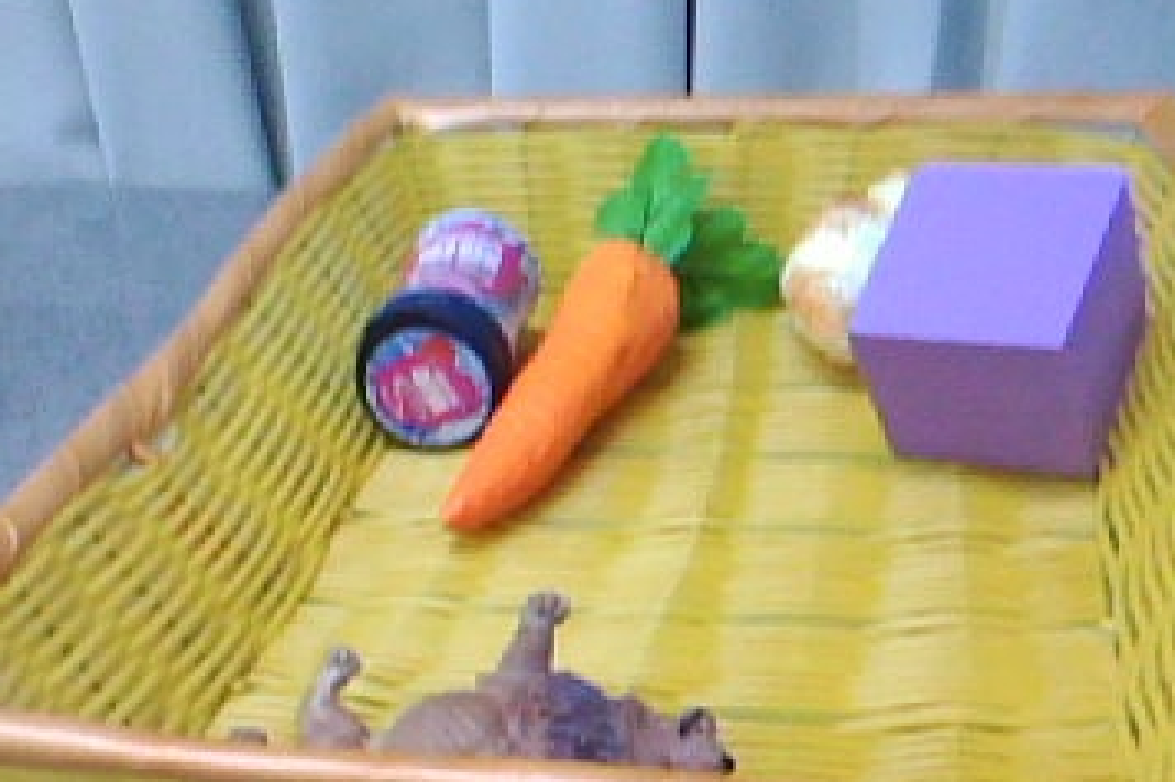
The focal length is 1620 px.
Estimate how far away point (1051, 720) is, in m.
0.38
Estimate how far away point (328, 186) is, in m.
0.55
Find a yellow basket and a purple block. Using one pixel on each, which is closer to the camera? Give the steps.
Yellow basket: pixel (1038, 714), depth ≈ 38.4 cm
Purple block: pixel (998, 305), depth ≈ 43.6 cm
Depths: 38.4 < 43.6
Closer to the camera: yellow basket
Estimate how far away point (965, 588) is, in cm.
43.1
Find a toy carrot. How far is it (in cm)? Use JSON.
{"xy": [678, 262], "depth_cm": 56.2}
